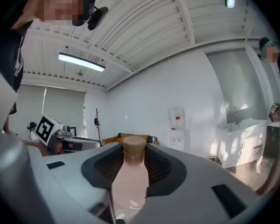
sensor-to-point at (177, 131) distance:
129 cm.
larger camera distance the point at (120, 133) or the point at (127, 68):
The point at (120, 133).
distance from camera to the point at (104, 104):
325 cm.
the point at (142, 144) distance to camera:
9 cm.
